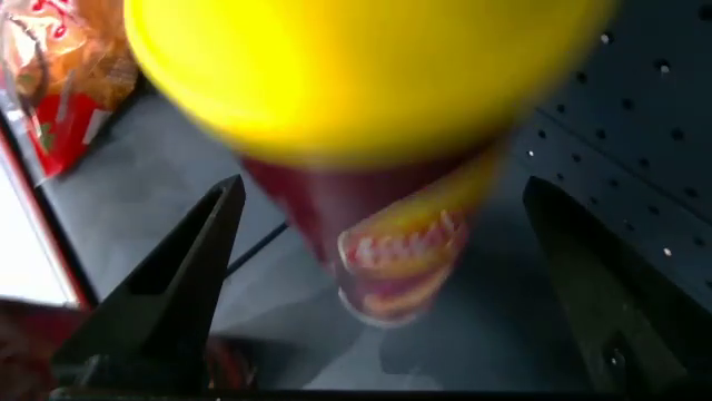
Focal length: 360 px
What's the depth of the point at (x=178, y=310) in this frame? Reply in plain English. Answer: The z-distance from the camera to the point at (x=178, y=310) is 0.077 m.
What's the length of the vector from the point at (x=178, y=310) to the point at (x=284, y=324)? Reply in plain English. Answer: The distance separating the point at (x=178, y=310) and the point at (x=284, y=324) is roughly 0.164 m.
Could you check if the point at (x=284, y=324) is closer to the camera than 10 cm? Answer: No
